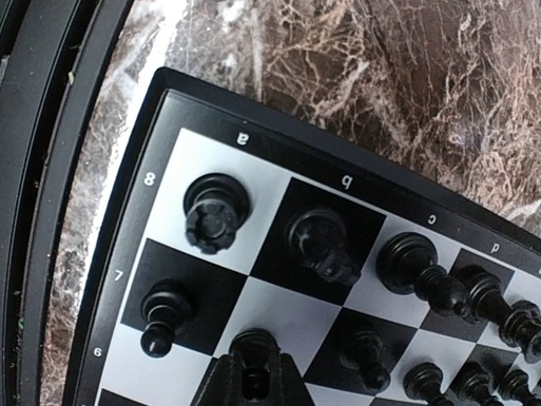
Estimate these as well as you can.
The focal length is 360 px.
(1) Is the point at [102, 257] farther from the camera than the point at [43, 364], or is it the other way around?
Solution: The point at [43, 364]
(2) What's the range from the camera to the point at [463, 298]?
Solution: 75 millimeters
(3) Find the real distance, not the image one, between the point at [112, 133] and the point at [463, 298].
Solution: 111 millimeters
